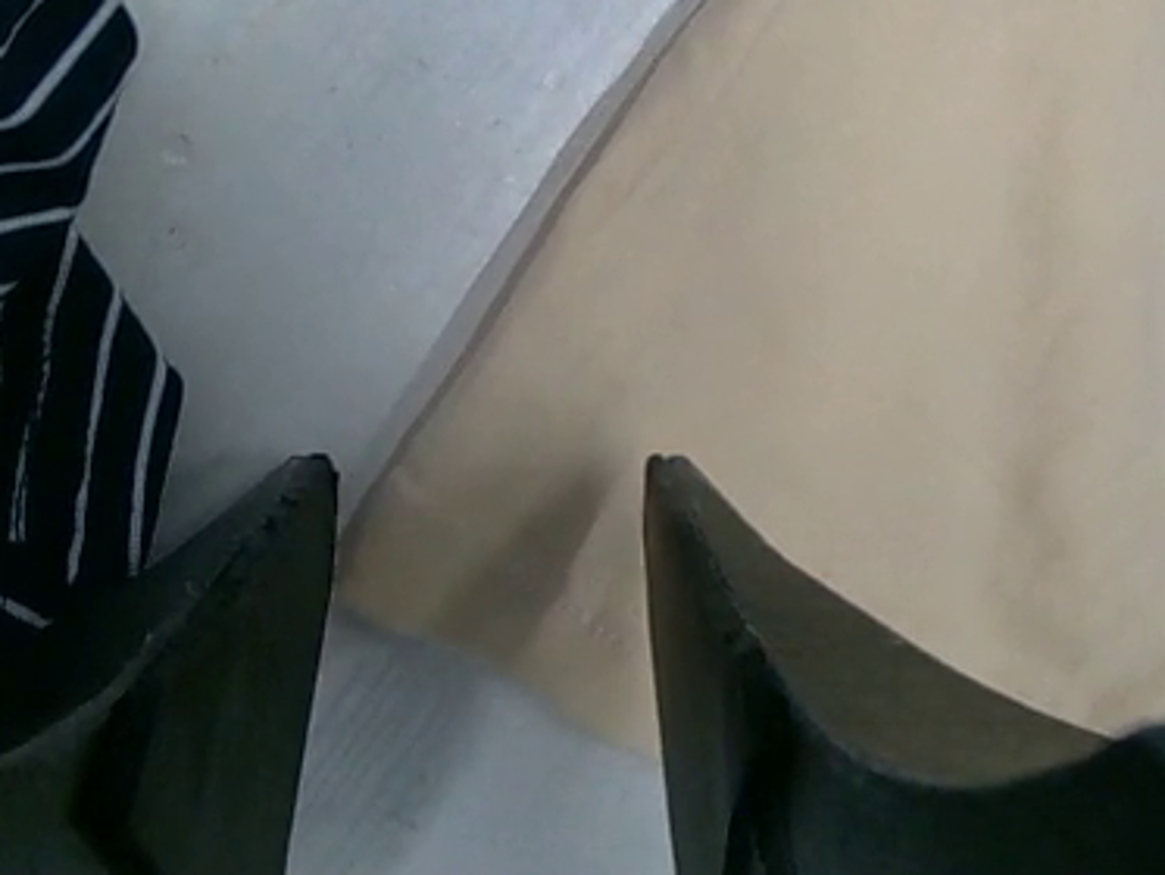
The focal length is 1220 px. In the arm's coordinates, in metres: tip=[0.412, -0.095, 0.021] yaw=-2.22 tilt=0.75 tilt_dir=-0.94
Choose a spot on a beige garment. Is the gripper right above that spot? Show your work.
Beige garment: pixel (1057, 235)
Spot straight below the gripper: (480, 459)
Error right in the image: about 0.087 m
Error up in the image: about 0.027 m
Image right, in the arm's axes = (cos(yaw), sin(yaw)) = (cos(-2.22), sin(-2.22)) = (-0.605, -0.797)
Image up, in the arm's axes = (-sin(yaw), cos(yaw)) = (0.797, -0.605)
Move = error right * image right + error up * image up = 0.087 * (-0.605, -0.797) + 0.027 * (0.797, -0.605) = (-0.031, -0.086) m
Goal = tip + move = (0.412, -0.095) + (-0.031, -0.086) = (0.381, -0.181) m
Distance to move = sqrt((-0.031)^2 + (-0.086)^2) = 0.091 m
Lined up (within 0.02 m)? 0.091 >= 0.02, so no
